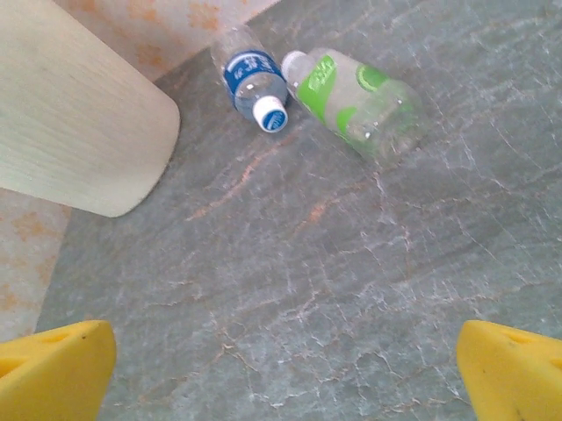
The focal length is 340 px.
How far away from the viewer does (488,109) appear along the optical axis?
254 millimetres

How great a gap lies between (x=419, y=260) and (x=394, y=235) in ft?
0.089

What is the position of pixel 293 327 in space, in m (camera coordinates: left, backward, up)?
(-0.008, -0.284, -0.099)

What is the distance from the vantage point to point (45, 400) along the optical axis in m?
0.068

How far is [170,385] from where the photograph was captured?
340mm

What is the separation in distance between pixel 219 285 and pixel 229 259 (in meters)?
0.029

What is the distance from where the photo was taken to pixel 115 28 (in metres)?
0.559

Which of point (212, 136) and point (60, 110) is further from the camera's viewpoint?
point (212, 136)

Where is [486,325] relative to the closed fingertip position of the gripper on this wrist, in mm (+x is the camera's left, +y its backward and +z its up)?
(-50, 9, 6)

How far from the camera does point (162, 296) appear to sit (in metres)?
0.398

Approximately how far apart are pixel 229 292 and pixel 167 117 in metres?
0.292

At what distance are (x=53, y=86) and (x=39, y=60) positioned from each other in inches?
1.06

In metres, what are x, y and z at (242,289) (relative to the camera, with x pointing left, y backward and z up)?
(0.040, -0.330, -0.079)

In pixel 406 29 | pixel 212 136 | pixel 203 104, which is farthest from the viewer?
pixel 203 104

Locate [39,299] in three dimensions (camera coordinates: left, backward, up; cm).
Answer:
(48.0, -66.4, -18.0)

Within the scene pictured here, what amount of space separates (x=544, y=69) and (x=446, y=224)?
0.130 metres

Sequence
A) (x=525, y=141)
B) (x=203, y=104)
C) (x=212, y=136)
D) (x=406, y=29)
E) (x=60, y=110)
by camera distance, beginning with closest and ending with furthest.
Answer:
(x=525, y=141)
(x=406, y=29)
(x=60, y=110)
(x=212, y=136)
(x=203, y=104)

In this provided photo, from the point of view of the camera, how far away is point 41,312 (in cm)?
57.3

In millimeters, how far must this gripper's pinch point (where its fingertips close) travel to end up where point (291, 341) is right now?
201

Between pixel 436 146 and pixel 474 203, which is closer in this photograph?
pixel 474 203

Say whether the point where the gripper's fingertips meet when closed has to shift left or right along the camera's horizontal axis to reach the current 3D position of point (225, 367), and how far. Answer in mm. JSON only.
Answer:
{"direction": "left", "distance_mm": 54}

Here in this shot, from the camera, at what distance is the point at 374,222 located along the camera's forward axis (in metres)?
0.275

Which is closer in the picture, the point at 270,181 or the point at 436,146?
the point at 436,146

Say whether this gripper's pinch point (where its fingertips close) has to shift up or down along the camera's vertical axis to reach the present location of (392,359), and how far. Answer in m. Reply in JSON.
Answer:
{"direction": "down", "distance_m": 0.068}

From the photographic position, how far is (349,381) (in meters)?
0.241

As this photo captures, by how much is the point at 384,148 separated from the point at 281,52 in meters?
0.247

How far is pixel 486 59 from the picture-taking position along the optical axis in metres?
0.269
